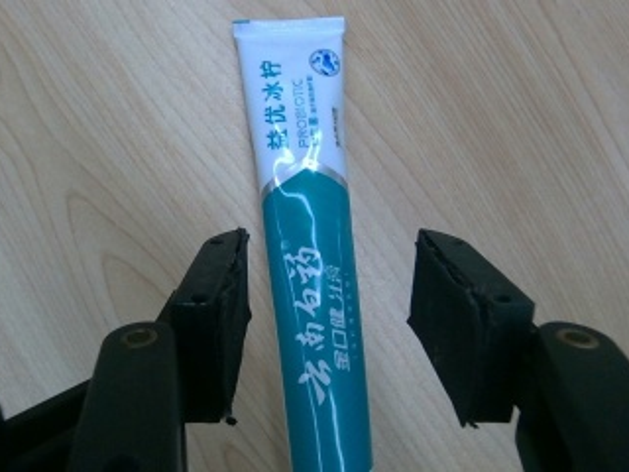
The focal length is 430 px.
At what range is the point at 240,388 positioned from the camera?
0.170 m

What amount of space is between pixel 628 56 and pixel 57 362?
0.923ft

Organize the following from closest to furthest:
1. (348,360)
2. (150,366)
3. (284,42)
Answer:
(150,366), (348,360), (284,42)

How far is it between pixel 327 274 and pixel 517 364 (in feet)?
0.287

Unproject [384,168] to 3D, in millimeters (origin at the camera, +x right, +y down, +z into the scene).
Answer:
(30, -29, 184)

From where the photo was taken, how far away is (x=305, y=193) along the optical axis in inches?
6.22

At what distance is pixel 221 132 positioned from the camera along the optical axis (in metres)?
0.176

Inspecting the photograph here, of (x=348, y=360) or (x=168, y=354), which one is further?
(x=348, y=360)

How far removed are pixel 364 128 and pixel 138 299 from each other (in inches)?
4.62

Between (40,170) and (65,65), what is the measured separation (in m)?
0.044

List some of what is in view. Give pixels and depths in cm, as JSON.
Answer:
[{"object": "toothpaste tube", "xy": [307, 244], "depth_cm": 15.5}]

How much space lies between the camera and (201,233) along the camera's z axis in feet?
0.565

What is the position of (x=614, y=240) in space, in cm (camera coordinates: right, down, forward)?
(13.4, 0.2, 19.6)

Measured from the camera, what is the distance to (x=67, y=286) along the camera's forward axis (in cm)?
16.4

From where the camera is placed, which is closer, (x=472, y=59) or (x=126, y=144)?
(x=126, y=144)

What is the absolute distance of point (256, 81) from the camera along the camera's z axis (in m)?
0.167

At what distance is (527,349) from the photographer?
0.231ft

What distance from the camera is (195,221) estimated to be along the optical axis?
172mm
